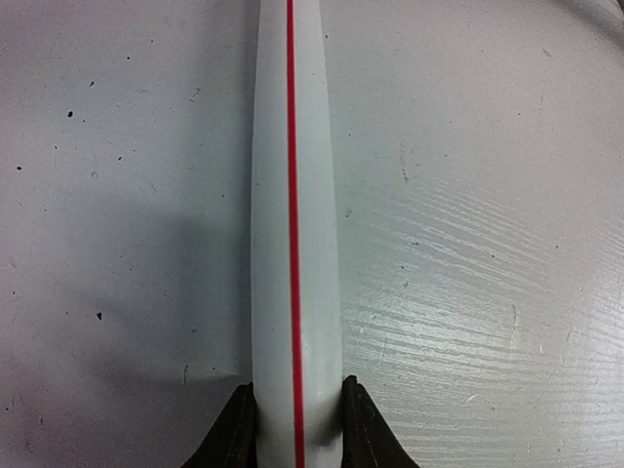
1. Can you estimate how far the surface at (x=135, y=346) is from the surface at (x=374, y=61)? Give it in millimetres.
146
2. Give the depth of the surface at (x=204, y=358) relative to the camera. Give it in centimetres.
9.9
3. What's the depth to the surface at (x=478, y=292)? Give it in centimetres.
10.6
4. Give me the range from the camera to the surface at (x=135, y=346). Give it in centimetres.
9.9
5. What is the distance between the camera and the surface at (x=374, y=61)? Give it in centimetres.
12.8
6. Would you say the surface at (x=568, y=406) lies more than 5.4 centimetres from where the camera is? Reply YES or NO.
YES
